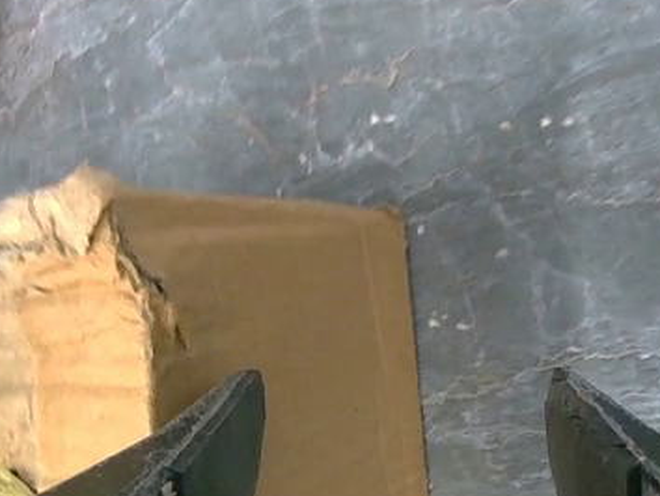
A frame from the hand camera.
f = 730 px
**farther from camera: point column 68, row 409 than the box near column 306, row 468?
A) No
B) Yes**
A

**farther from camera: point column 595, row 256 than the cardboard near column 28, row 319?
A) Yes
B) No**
A

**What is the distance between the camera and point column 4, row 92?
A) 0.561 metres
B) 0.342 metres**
B

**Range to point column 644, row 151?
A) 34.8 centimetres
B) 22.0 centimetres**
B

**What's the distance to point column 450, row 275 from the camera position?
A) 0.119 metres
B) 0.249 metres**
B

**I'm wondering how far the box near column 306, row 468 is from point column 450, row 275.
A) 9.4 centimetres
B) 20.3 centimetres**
A

